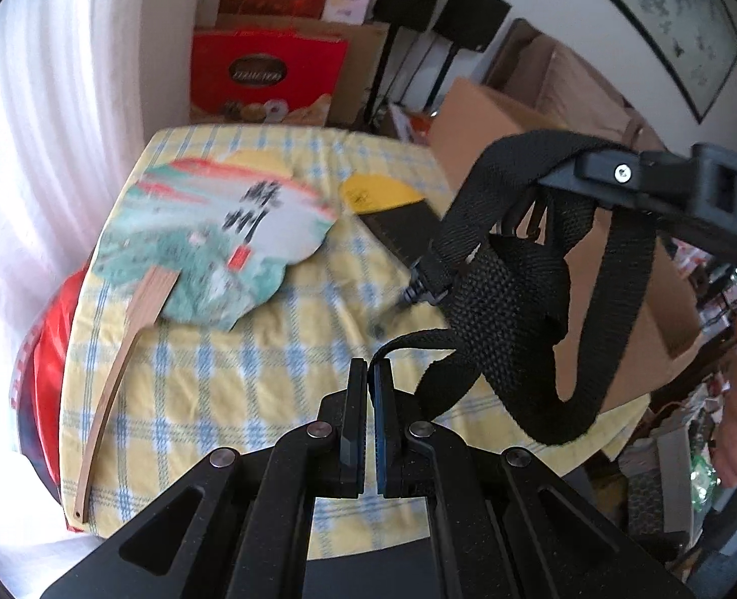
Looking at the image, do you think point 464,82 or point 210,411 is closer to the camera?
point 210,411

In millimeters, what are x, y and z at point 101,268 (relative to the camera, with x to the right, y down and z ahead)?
(-195, -20, 164)

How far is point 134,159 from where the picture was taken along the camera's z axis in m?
0.256

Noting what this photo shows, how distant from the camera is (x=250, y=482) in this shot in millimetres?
65

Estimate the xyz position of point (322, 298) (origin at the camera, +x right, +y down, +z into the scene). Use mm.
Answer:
(-32, -1, 216)

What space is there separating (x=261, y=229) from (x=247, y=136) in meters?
0.152

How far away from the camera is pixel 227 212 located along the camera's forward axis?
0.716ft

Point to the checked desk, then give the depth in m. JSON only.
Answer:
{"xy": [250, 393], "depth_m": 0.165}

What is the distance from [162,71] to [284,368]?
0.416 metres

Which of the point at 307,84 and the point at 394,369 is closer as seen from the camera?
the point at 394,369

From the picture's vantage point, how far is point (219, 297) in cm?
18.1

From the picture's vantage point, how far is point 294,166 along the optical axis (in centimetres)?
28.0

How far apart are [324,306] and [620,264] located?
17.9cm

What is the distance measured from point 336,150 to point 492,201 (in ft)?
0.861

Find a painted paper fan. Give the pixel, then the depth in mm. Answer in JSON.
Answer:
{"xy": [210, 236], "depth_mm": 201}

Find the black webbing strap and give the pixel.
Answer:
[517,287]

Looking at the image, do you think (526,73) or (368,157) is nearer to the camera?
(368,157)

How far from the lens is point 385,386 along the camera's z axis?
103 millimetres

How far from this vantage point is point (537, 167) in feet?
0.278

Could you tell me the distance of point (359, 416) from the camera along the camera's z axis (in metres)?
0.086
